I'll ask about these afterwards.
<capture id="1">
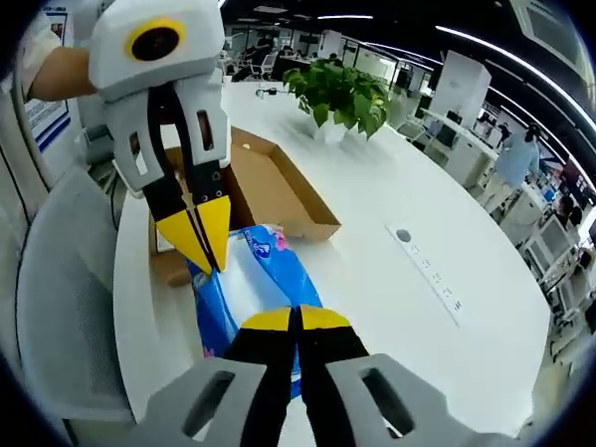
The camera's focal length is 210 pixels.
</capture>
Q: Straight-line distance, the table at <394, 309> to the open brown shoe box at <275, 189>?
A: I'd say 31.4 centimeters.
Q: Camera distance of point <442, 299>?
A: I'd estimate 33.3 centimeters.
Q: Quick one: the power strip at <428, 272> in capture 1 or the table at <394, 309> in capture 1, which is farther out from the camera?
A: Farther: the power strip
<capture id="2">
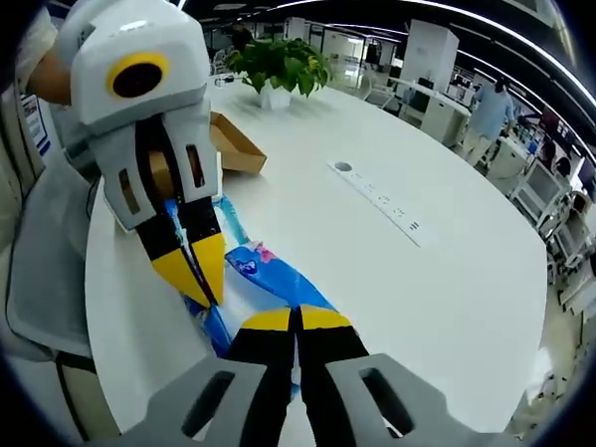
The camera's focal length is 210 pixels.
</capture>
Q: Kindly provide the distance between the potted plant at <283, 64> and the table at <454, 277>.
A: I'd say 74.1 centimeters.
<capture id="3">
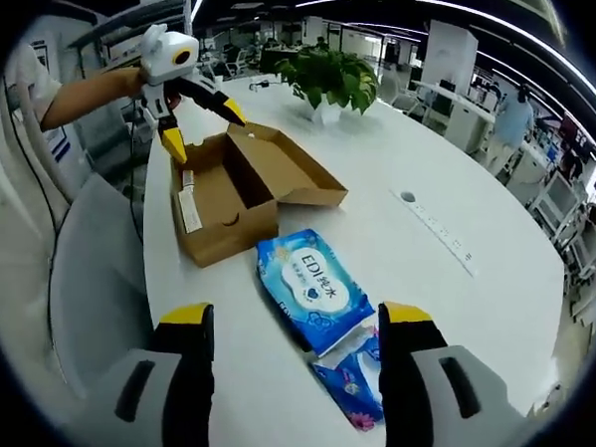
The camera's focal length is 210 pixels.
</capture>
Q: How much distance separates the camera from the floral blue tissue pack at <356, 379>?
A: 18.5 centimeters.
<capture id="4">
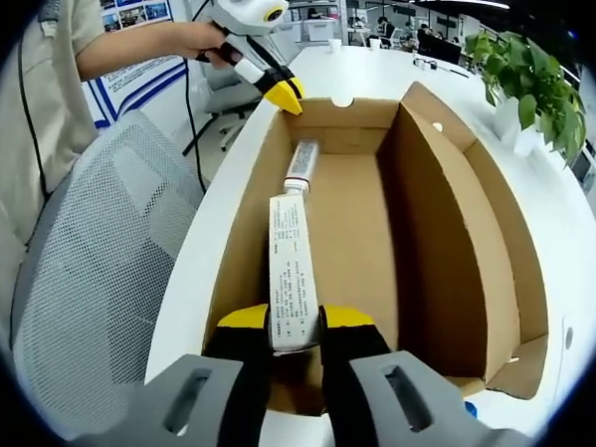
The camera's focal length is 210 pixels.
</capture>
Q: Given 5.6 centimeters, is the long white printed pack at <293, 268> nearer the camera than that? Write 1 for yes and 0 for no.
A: 0
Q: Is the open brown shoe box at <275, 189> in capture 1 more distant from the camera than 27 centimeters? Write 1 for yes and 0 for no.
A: 1
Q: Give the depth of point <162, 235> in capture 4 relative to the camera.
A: Maybe 24.1 centimeters.
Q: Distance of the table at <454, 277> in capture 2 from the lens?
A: 28.9 centimeters or so.
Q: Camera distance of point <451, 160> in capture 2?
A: That's 59.4 centimeters.
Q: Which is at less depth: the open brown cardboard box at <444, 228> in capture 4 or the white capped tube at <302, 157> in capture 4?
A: Going with the open brown cardboard box.
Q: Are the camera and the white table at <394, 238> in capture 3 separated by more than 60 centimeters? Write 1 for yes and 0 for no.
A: 0
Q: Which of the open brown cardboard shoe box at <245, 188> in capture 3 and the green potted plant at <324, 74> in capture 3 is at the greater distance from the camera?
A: The green potted plant, I'd say.
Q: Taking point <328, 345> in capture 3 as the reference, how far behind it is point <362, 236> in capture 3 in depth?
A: Point <362, 236> in capture 3 is 16.5 centimeters farther back.
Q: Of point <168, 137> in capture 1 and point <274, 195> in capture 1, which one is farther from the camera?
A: That would be point <168, 137> in capture 1.
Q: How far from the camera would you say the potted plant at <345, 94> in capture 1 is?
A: Approximately 52.6 centimeters.
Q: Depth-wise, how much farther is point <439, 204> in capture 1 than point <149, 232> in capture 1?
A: Close to 32.1 centimeters.
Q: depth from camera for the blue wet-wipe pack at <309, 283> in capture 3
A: That's 27.7 centimeters.
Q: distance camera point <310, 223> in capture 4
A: I'd say 22.4 centimeters.
